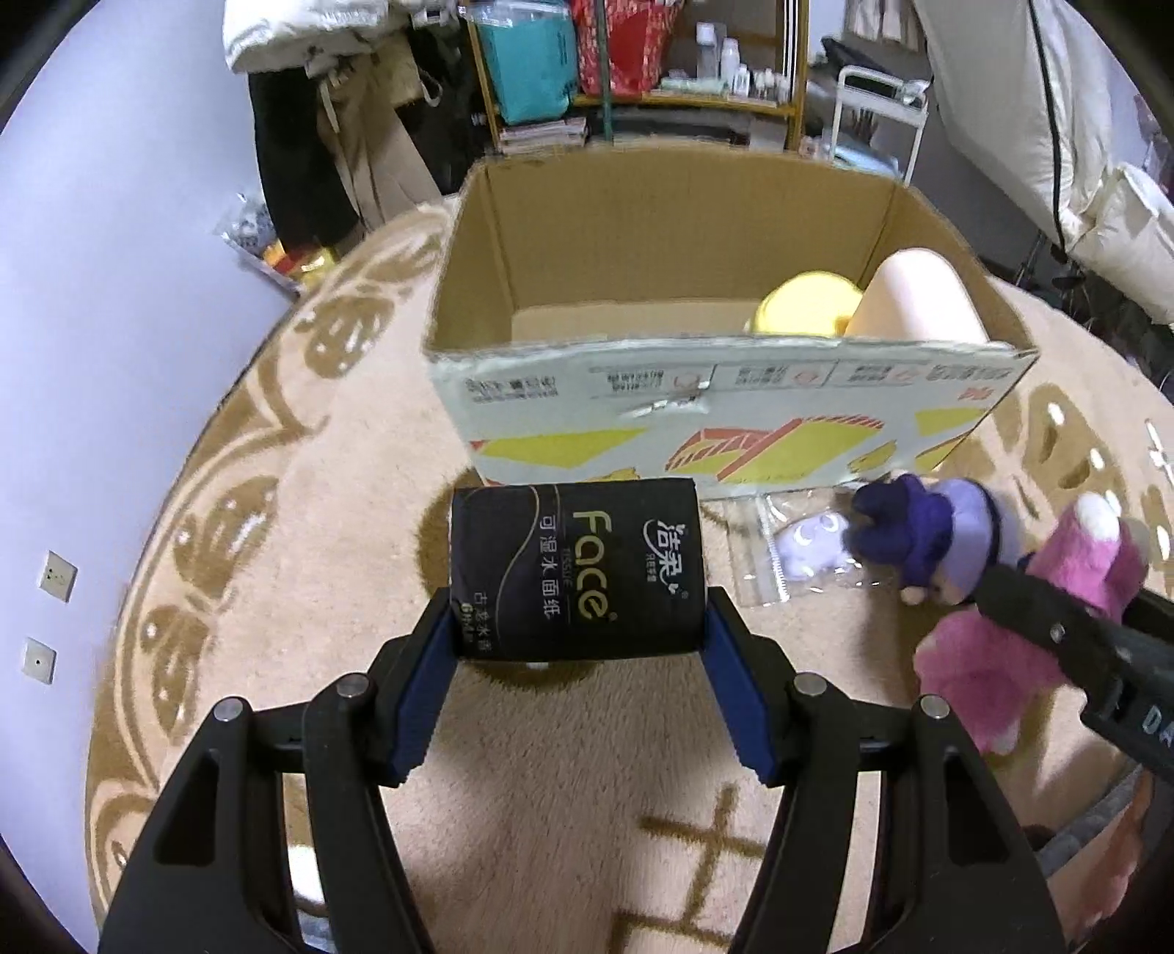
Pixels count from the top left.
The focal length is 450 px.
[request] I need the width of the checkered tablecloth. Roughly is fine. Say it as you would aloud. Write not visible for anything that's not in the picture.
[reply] not visible
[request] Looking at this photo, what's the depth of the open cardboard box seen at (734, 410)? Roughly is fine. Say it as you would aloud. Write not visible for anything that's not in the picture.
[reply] Fourteen centimetres.
